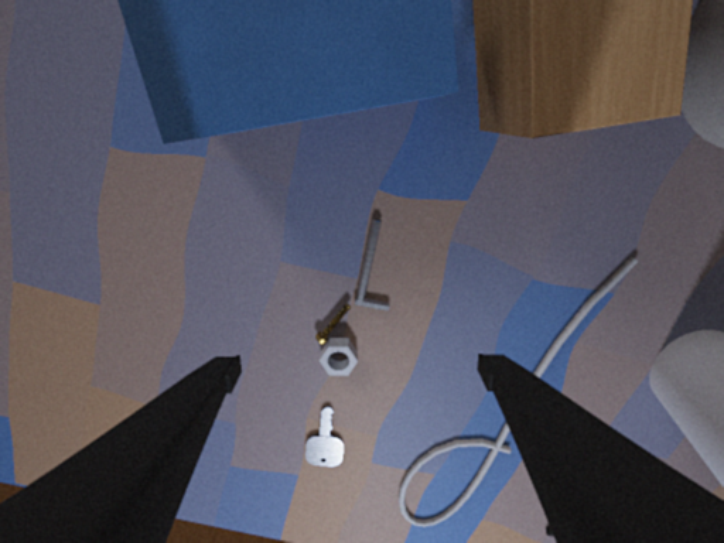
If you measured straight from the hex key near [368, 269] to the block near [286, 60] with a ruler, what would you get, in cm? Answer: Roughly 11.5cm.
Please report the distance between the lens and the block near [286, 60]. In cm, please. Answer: 14.3cm or so.
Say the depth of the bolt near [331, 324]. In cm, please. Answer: It's about 24.0cm away.
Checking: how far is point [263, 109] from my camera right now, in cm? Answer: 14.9cm or so.
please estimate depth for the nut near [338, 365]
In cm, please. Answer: Looks like 25.1cm.
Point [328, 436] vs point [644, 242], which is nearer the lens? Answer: That's point [644, 242].
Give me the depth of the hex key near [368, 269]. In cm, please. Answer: 22.9cm from the camera.
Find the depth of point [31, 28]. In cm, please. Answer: Its depth is about 19.3cm.
